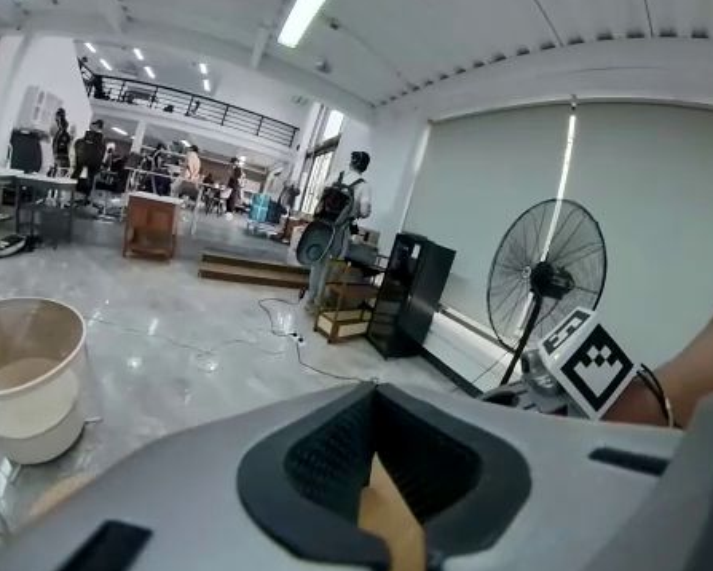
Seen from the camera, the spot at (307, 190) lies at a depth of 205.0 in.
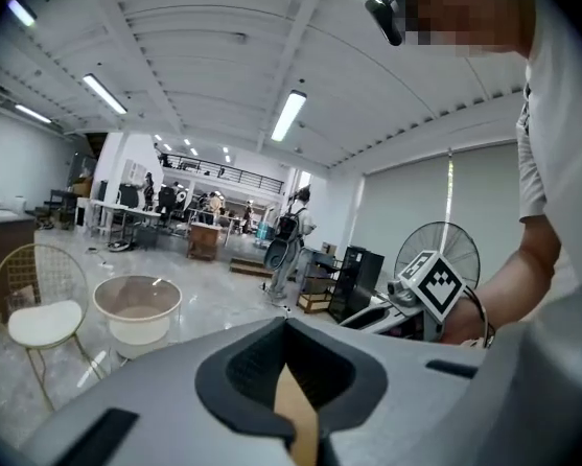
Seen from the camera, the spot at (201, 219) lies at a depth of 150.7 in.
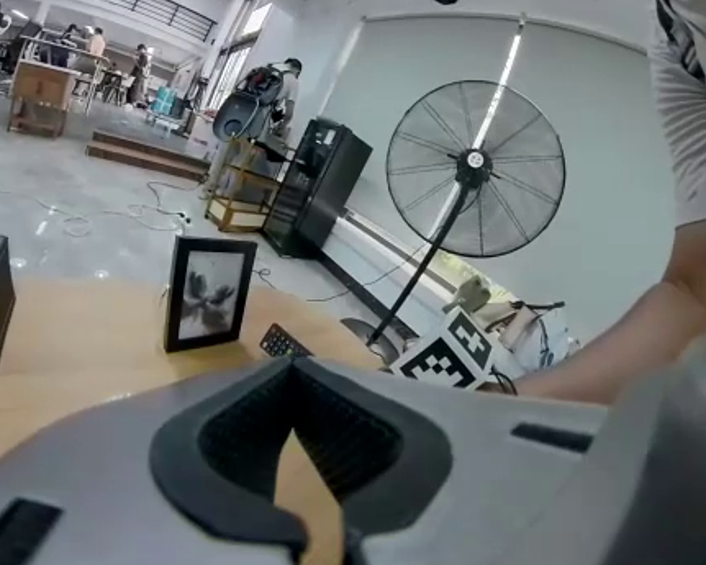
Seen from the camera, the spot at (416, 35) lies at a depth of 67.3 in.
